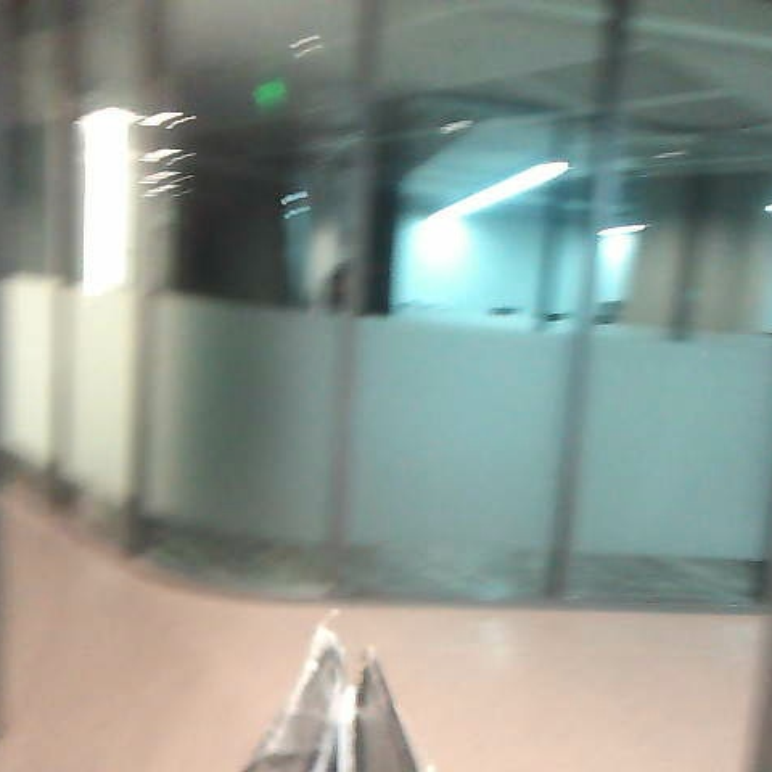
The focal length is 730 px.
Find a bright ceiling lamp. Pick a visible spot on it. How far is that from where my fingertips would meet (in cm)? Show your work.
Where the fingertips would meet: pixel (344, 680), depth ≈ 9.5 cm
Bright ceiling lamp: pixel (542, 172), depth ≈ 286.3 cm
Forward = object depth - fingertip depth = 286.3 - 9.5 = 276.8 cm
Right of the fingertips ≈ 50.7 cm
Down from the fingertips ≈ -88.1 cm
Straight-line distance = sqrt(forward^2 + right^2 + down^2) = sqrt(276.8^2 + 50.7^2 + (-88.1)^2) = 294.9 cm
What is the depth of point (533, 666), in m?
2.518
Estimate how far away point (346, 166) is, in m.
2.761
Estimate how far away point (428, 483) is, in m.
2.813
